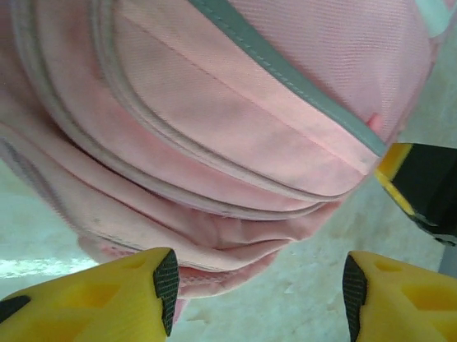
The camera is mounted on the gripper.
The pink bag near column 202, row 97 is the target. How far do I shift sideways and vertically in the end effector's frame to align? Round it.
left by 3 centimeters and up by 3 centimeters
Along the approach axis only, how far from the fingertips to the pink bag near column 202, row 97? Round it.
about 7 centimeters
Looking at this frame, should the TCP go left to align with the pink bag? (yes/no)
yes
